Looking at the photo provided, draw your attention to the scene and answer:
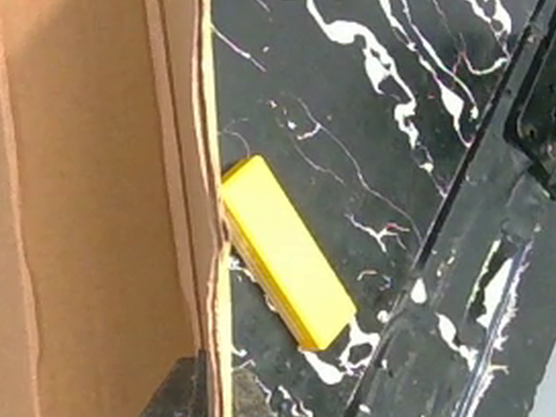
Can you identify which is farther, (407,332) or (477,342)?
(477,342)

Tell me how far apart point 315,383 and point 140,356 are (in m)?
0.192

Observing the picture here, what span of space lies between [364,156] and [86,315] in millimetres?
249

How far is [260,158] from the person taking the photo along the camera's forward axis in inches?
13.73

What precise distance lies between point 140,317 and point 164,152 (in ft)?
0.134

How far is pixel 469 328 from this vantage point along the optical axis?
448mm

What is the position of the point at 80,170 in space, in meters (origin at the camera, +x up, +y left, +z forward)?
(0.009, 0.047, 0.188)

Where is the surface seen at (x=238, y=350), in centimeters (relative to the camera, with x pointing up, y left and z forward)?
(-6.2, 1.7, 34.2)

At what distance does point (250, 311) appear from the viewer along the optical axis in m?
0.350

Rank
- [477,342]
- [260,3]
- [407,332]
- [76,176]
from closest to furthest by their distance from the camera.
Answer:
[76,176] < [260,3] < [407,332] < [477,342]

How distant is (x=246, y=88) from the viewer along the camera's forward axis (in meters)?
0.368

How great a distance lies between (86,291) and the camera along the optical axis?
0.608 ft

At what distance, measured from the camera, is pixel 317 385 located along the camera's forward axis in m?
0.369

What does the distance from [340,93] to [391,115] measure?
38mm

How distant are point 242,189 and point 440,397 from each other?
0.562 feet

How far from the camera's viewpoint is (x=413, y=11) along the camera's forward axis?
0.453 m

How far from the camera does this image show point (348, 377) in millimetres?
383

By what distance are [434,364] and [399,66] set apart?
0.523ft

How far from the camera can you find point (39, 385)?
17.8 centimetres

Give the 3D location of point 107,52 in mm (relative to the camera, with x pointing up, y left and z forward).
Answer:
(37, 41, 194)

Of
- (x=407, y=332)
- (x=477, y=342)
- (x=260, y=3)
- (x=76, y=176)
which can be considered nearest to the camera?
(x=76, y=176)
